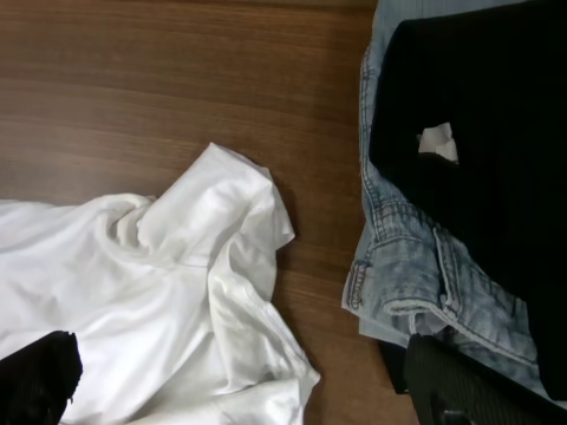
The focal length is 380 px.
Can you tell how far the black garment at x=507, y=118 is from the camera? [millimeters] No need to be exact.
It's 229 millimetres away.
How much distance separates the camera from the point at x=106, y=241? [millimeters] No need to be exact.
Estimated at 321 millimetres.
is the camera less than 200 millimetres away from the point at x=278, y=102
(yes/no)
No
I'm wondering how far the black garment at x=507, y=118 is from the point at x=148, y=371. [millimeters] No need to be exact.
It comes to 308 millimetres.
